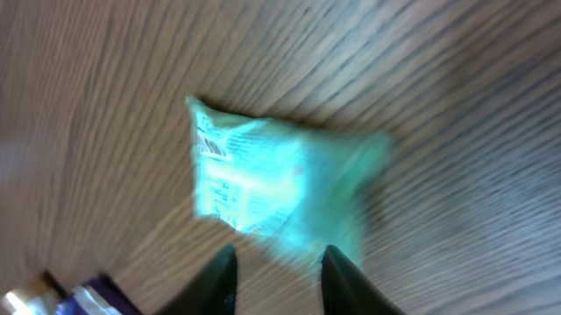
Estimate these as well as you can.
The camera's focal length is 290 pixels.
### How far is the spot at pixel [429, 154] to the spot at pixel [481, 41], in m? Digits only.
0.055

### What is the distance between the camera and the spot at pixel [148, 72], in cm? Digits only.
19.7

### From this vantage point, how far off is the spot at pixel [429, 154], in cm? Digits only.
14.6

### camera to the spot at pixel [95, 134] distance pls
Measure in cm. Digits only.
24.3

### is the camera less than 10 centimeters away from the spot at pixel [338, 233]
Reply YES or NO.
NO

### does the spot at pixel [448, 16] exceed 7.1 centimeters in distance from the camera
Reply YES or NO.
YES

